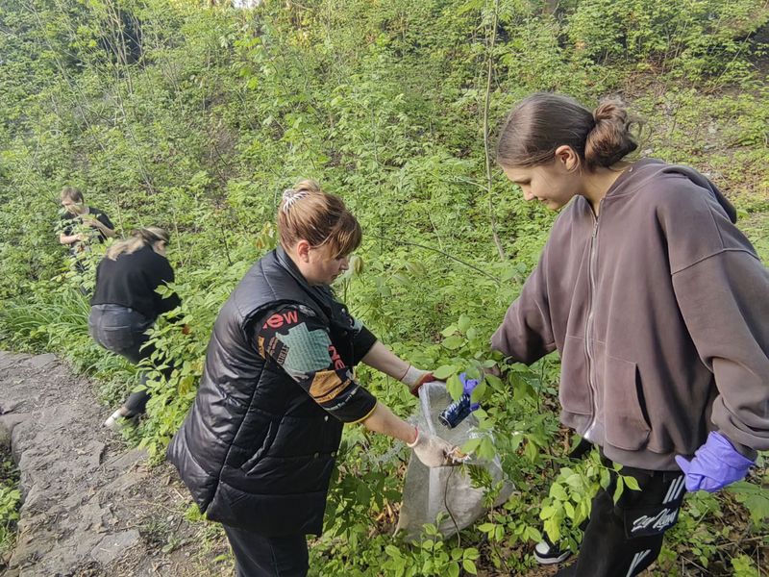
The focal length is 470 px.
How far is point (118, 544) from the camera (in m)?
2.957
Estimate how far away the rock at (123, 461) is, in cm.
378.5
